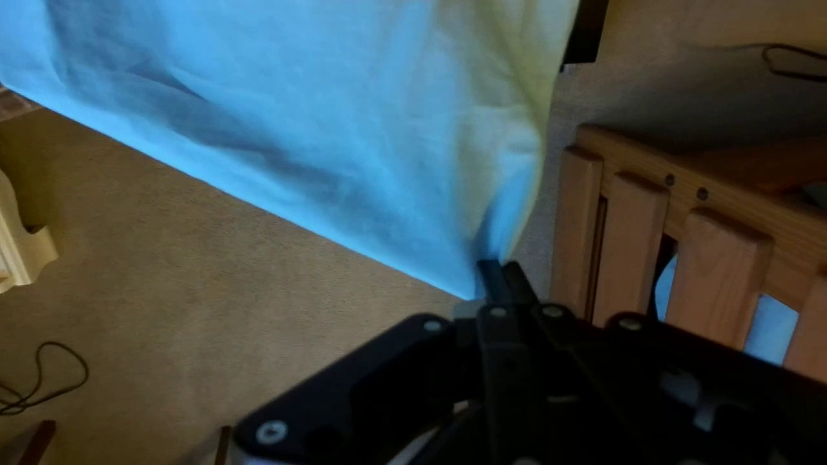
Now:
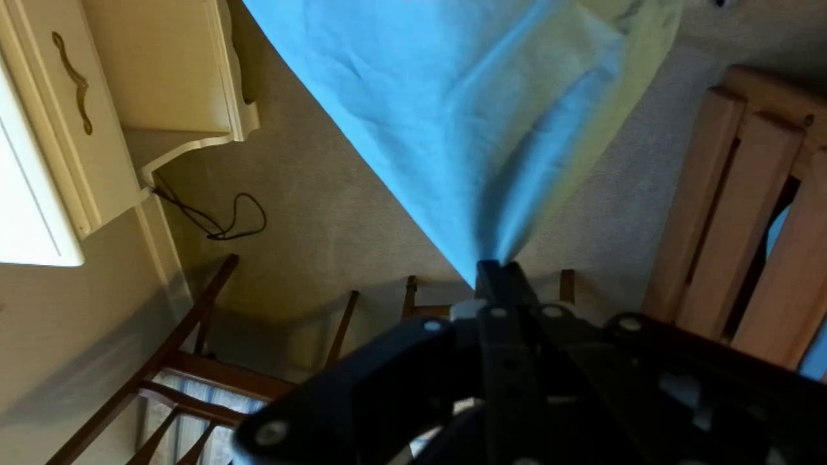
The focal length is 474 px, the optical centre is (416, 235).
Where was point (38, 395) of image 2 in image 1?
out of view
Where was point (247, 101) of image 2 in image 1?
[31, 228]
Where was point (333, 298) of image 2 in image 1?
[198, 441]
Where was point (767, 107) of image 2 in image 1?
[626, 167]
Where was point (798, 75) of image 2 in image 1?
[637, 128]
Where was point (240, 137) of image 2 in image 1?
[25, 279]
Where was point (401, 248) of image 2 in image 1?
[275, 366]
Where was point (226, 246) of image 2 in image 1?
[34, 413]
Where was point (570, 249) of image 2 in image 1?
hidden
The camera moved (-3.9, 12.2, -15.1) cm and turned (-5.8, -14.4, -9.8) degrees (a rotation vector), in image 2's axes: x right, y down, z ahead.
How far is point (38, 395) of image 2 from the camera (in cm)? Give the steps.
In image 1: out of view, so can't triangulate
Depth ≈ 107.8 cm
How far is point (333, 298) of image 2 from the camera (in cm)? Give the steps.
In image 1: (198, 441)
Lens distortion: small
With the camera's turn undone = (198, 441) rotated by (5.8, 14.4, 9.8) degrees = (310, 346)
Parallax in y = 346 − 298 = 48 px
Pixels from centre = 346 − 235 = 111 px
Depth = (focal length × move down − pixels from centre × move ahead) / parallax = (474 × 12.2 − 111 × (-15.1)) / 48 = (5782.8 − (-1676.1)) / 48 = 7458.9 / 48 = 155.4 cm
